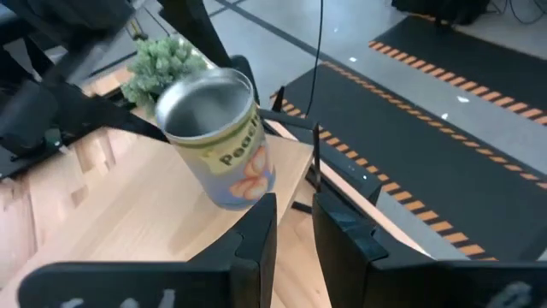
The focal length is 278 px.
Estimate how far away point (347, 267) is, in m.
0.074
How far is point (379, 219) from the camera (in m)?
0.356
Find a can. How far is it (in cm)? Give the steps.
Position in the image: (224, 146)
Opposite edges: (185, 162), (258, 113)
Size in the image = sqrt((258 - 185)**2 + (162 - 113)**2) = 88 px
True size ~ 5.9 cm
Distance from the camera = focal length * true size / size in the image = 278 * 5.9 / 88 = 18.6 cm
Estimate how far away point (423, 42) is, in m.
1.876
